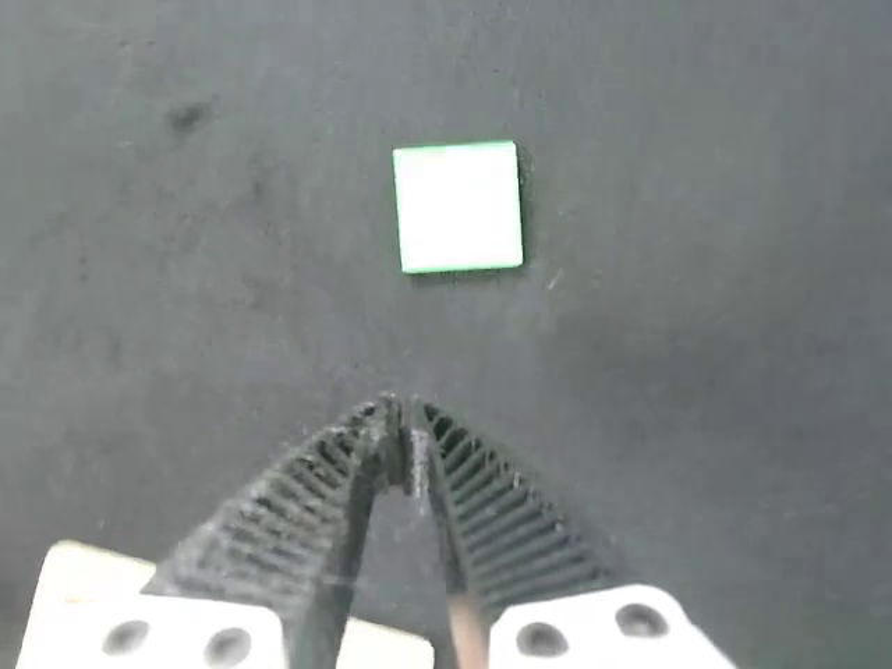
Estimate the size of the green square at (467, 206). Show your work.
Physical size ≈ 3.9 cm
Endpoints: (395, 212), (521, 203)
Size in the image = sqrt((521 - 395)^2 + (212 - 203)^2) = 126 px
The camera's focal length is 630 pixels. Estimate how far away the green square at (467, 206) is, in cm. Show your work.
Distance = focal length * physical size / size in the image = 630 * 3.9 / 126 = 19.5 cm
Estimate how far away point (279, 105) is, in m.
0.20
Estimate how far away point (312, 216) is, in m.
0.20
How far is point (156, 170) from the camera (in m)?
0.20
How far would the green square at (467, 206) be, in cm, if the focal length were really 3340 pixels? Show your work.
Distance = focal length * physical size / size in the image = 3340 * 3.9 / 126 = 103.4 cm
